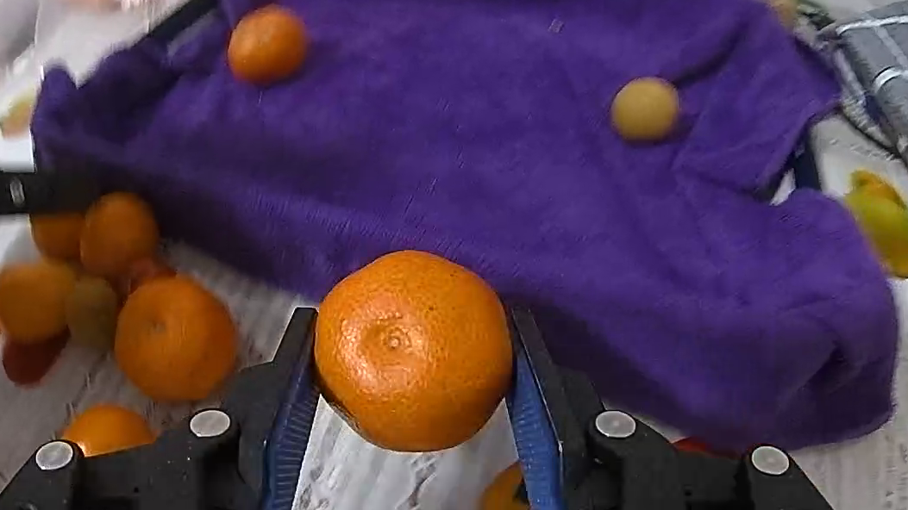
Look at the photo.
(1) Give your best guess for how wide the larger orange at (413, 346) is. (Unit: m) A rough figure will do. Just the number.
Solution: 0.04
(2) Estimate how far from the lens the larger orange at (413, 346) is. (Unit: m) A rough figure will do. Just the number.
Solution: 0.10
